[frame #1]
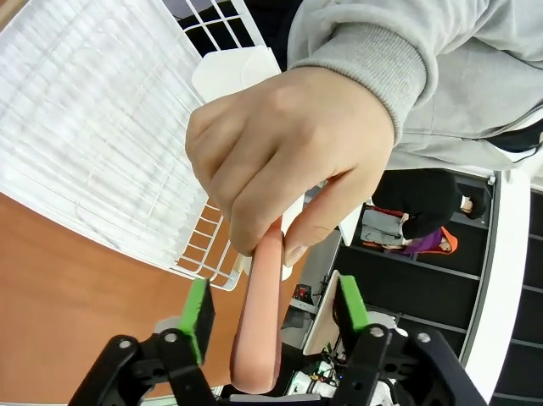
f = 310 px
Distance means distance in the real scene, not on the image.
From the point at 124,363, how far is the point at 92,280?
0.345 meters
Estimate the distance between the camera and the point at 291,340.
2.571 meters
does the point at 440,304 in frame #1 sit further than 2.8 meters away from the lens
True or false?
true
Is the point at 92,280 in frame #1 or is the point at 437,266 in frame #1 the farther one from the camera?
the point at 437,266 in frame #1
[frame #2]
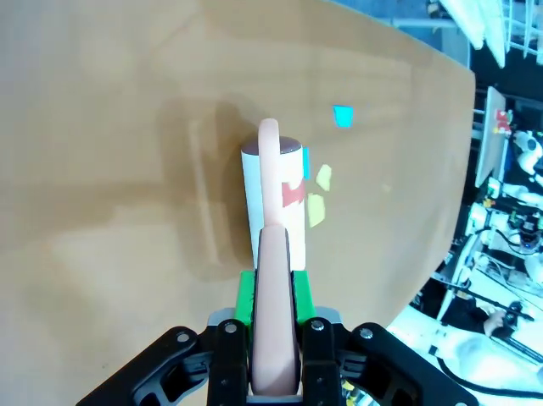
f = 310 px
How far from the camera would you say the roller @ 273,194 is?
0.164 meters
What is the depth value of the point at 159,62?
0.152 meters
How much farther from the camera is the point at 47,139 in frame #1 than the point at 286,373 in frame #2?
0.180 meters
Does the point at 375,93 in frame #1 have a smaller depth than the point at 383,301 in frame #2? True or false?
true
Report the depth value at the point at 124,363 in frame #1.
0.085 meters
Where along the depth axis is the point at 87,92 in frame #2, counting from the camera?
0.130 meters
